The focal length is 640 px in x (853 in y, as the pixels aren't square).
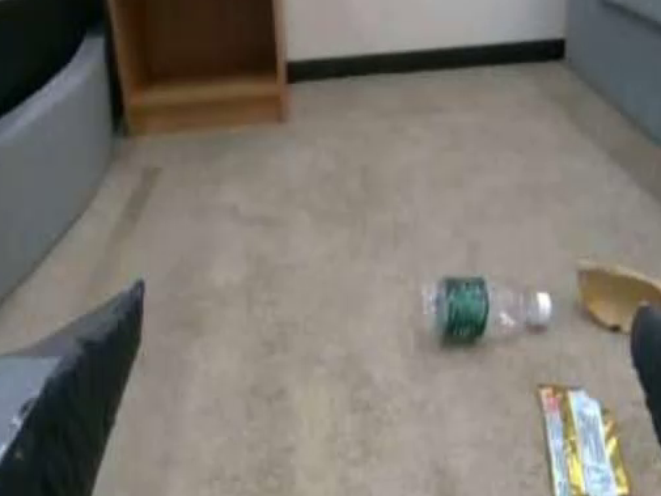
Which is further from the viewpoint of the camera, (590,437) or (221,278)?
(221,278)

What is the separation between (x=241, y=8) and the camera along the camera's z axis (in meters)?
1.83

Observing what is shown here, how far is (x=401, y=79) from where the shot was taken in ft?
6.10

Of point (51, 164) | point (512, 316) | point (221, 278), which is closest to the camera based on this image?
point (512, 316)

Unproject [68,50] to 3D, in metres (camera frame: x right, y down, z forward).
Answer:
(-0.541, -0.305, 1.354)

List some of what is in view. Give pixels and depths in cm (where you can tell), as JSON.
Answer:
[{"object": "gold-green snack wrapper", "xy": [588, 478], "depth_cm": 62.2}, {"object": "small clear bottle", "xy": [483, 306]}]

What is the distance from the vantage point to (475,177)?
1284 millimetres

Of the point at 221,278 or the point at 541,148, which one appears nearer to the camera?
the point at 221,278

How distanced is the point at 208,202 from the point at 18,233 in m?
0.35

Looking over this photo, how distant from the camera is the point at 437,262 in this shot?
102.3 centimetres

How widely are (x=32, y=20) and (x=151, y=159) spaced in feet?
1.16

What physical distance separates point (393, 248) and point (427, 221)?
10.5cm

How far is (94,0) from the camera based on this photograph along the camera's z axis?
1.58 metres

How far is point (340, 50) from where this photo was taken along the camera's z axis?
6.223ft

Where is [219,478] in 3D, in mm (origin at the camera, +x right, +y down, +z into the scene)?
(-119, 185, 670)

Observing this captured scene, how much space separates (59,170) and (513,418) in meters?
0.85

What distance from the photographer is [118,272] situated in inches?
41.18

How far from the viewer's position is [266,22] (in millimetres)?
1845
